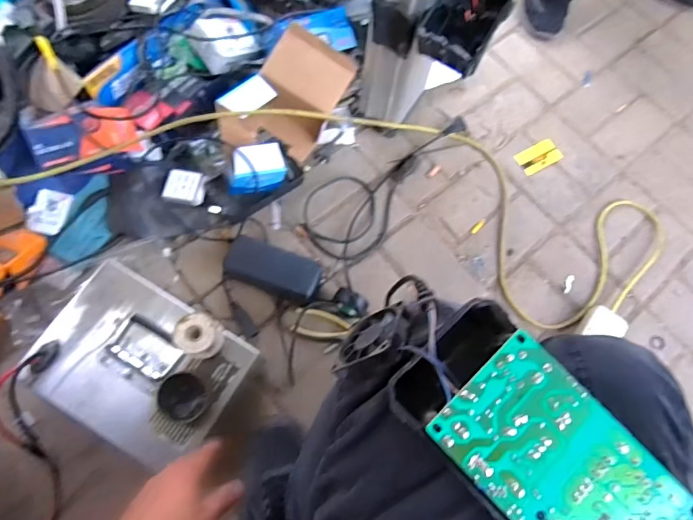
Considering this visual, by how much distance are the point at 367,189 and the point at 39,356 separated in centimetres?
56.4

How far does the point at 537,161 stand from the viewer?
2.889ft

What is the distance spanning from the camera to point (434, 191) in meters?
0.849

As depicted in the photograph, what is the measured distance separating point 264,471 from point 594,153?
2.787ft

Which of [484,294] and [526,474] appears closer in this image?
[526,474]

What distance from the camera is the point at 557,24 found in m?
0.972

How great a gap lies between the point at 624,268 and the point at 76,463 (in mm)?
961

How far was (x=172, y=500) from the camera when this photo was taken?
393mm

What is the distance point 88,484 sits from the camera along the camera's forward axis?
2.275 feet

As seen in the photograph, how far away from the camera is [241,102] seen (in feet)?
2.465

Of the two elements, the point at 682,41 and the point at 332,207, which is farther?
the point at 682,41

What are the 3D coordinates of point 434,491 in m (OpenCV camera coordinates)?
(0.063, 0.164, 0.313)

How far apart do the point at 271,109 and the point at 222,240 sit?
0.244m

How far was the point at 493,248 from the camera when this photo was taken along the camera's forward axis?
0.809m

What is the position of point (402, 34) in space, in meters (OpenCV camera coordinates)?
(0.081, -0.324, 0.640)

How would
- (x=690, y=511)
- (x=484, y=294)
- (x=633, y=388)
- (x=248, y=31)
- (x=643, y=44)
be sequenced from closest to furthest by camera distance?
(x=690, y=511) → (x=633, y=388) → (x=484, y=294) → (x=248, y=31) → (x=643, y=44)

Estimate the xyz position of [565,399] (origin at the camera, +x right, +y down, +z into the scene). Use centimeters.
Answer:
(13.4, 8.5, 26.6)

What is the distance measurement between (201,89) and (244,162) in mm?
220

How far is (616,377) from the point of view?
13.11 inches

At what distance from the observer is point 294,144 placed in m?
0.832

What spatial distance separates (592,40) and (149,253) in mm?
1026

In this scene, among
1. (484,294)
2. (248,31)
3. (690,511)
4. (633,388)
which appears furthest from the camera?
(248,31)
